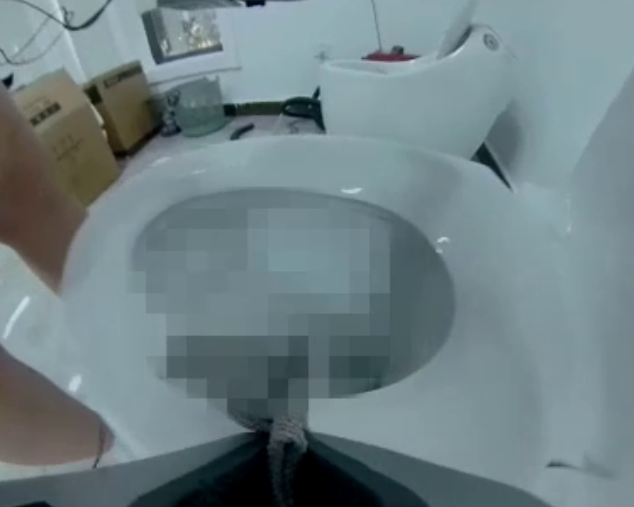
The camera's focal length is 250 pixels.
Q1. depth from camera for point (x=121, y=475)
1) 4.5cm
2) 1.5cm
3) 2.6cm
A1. 1)

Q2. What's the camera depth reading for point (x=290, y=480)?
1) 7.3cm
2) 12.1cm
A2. 1)

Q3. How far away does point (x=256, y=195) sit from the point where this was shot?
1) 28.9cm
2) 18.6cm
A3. 1)

